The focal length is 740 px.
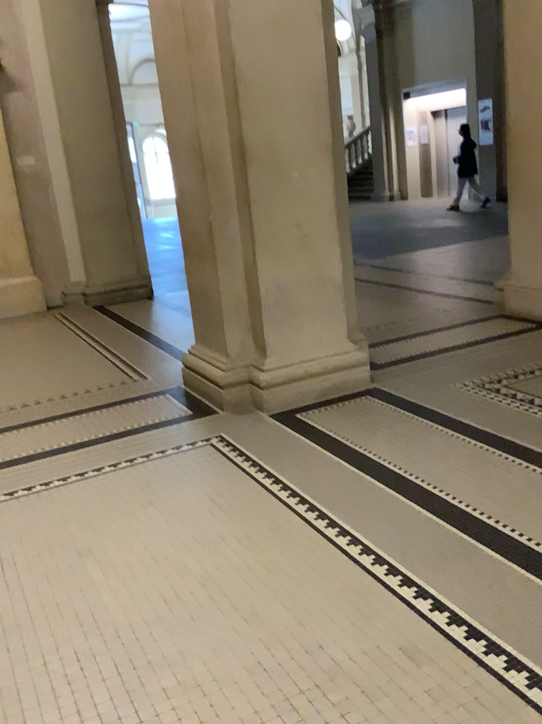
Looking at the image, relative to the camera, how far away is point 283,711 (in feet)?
6.17

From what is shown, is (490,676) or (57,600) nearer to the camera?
(490,676)

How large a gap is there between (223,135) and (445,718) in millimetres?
3017

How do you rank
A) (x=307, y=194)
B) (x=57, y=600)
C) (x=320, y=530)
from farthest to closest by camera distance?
(x=307, y=194) → (x=320, y=530) → (x=57, y=600)

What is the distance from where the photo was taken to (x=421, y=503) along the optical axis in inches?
113

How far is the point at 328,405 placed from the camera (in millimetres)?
4104

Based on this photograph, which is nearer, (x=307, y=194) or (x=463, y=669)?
(x=463, y=669)

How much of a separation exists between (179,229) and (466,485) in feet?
7.77

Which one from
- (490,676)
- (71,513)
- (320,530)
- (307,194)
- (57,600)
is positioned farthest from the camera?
(307,194)

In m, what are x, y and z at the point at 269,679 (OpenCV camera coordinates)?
(0.00, 0.86, 2.00)

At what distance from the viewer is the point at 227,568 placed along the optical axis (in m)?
2.57

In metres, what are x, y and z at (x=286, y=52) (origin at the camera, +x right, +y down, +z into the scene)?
(0.08, -1.62, 3.89)

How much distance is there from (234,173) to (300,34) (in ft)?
2.62

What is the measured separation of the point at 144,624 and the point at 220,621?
240 mm

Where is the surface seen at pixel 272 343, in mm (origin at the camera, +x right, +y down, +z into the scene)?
(9, -105, 4215)

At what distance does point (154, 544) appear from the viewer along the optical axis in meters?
2.79

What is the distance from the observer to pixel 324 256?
427 centimetres

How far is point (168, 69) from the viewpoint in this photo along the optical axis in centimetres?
394

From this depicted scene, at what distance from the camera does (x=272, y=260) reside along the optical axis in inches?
162

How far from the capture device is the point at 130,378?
16.4 ft

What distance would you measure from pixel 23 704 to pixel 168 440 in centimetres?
191

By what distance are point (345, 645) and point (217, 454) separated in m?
1.60

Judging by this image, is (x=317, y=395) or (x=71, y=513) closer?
(x=71, y=513)
